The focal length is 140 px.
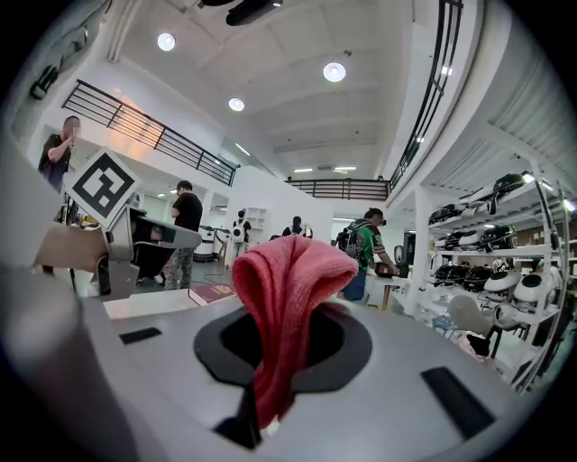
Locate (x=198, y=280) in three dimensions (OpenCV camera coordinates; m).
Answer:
(-1.739, 1.068, 2.268)

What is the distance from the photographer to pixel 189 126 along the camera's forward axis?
122.27 inches

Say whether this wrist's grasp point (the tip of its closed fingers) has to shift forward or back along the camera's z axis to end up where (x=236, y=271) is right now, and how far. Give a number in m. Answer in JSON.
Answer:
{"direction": "back", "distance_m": 0.030}

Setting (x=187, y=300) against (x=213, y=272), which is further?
(x=213, y=272)

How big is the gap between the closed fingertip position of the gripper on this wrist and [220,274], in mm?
3372

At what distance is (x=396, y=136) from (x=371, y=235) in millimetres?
4130

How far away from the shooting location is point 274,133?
528.5cm

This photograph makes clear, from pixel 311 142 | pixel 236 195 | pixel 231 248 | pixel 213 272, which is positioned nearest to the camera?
pixel 213 272

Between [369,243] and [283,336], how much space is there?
5.558 ft

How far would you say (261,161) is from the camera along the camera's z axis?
5.97 metres

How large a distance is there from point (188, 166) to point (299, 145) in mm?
4733

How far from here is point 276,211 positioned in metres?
3.87

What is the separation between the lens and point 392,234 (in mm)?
4437

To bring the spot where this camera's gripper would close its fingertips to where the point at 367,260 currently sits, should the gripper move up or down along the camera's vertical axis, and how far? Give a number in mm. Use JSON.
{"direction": "down", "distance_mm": 370}

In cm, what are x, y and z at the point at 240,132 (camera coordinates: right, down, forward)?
(-188.7, -368.0, 459.5)

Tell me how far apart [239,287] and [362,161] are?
736.9cm

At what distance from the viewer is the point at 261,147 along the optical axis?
18.908 feet

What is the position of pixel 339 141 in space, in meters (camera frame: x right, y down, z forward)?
(2.198, -3.607, 5.084)

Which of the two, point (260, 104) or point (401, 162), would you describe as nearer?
point (401, 162)

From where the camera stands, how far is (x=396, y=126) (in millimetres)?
2946

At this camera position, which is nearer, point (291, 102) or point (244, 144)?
point (291, 102)

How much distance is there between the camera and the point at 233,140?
4.50 m

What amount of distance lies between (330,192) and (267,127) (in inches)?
150.22

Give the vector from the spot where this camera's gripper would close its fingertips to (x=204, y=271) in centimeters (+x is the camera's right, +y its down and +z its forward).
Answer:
(-198.1, 103.2, 273.2)

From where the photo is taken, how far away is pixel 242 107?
3370 millimetres

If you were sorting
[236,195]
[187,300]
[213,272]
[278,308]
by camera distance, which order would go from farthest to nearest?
[236,195] → [213,272] → [187,300] → [278,308]

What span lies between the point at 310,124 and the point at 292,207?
12.080 ft
